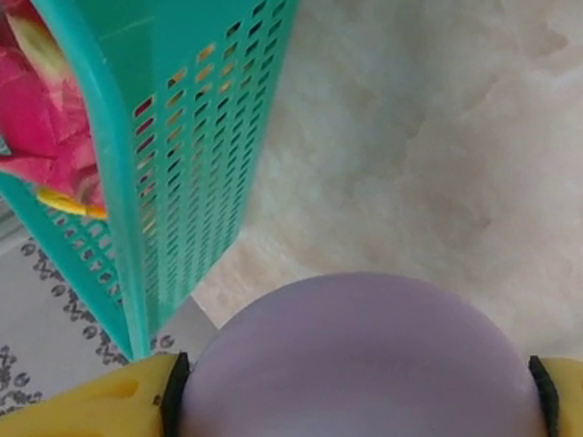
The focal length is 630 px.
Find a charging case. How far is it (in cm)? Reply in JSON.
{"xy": [362, 407], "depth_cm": 7.1}
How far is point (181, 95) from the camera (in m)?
0.200
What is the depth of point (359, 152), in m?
0.280
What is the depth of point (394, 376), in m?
0.073
